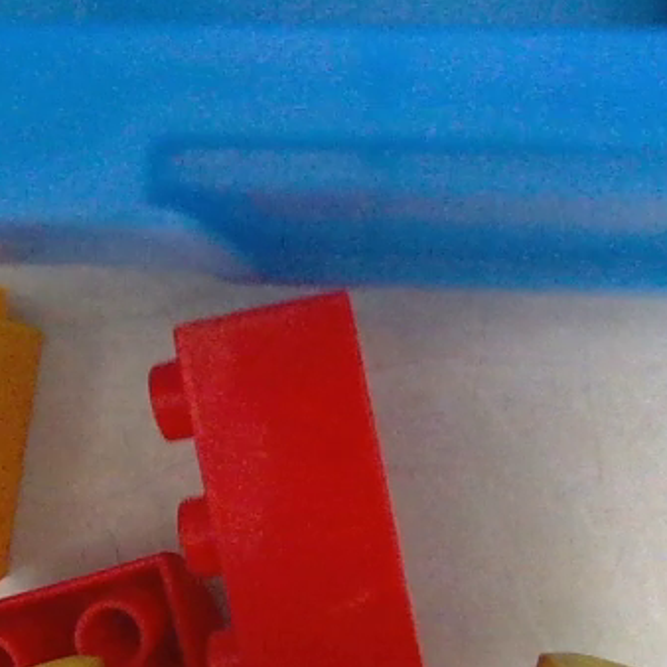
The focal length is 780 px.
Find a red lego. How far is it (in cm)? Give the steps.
Location: (293, 521)
Edges: (232, 613), (402, 579)
Size in the image = √((402 − 232)² + (613 − 579)²) = 173 px
Physical size ≈ 1.8 cm
Distance = focal length × physical size ÷ size in the image = 780 × 1.8 ÷ 173 = 8.1 cm
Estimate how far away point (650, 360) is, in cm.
11.0
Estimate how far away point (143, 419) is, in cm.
11.4
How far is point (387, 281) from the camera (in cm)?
8.8
